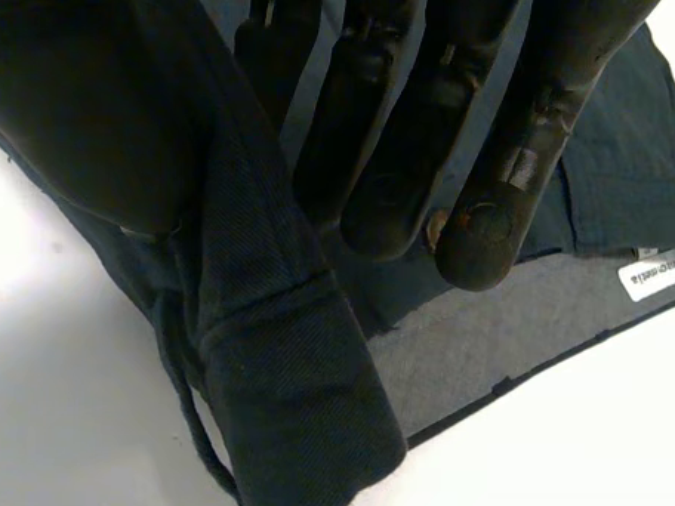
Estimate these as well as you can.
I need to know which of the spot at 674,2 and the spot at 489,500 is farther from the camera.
The spot at 674,2

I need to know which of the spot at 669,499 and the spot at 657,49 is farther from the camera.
The spot at 657,49

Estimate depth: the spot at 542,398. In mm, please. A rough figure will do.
228 millimeters

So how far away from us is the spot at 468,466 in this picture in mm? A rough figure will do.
201 millimeters

